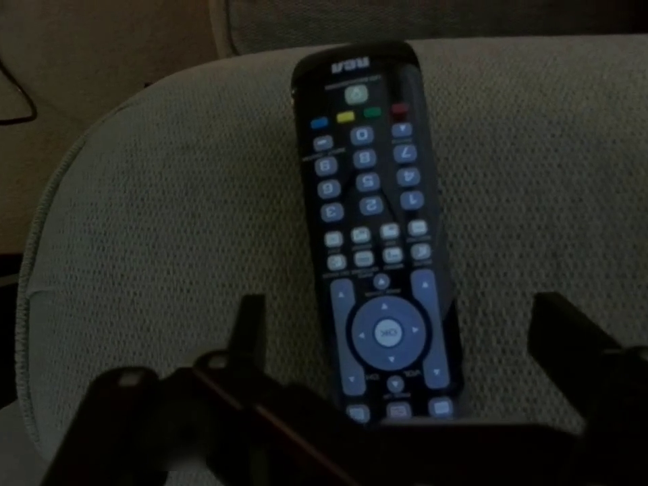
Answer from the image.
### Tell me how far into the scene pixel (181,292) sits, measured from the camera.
Approximately 210 mm.

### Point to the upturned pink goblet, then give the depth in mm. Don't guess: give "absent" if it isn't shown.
absent

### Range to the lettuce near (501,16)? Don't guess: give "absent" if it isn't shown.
absent

